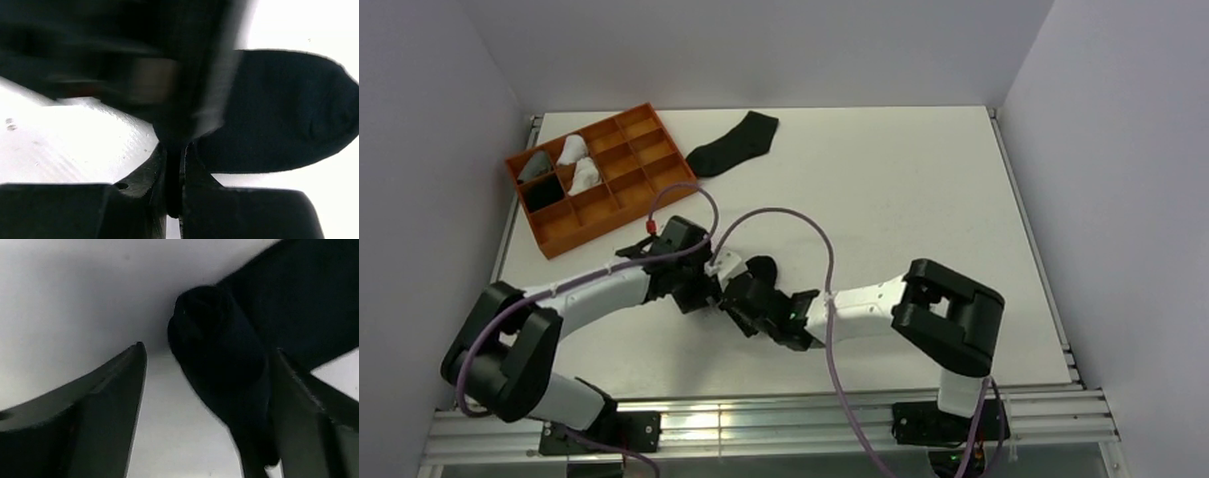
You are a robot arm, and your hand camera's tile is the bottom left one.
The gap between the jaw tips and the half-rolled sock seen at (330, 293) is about 71 mm.
